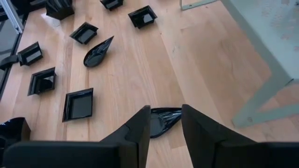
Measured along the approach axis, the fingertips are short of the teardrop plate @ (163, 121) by 118 millimetres.
